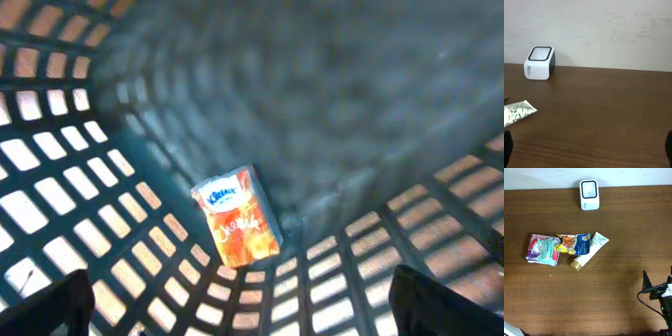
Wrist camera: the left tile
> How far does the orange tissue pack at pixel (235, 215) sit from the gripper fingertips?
156 mm
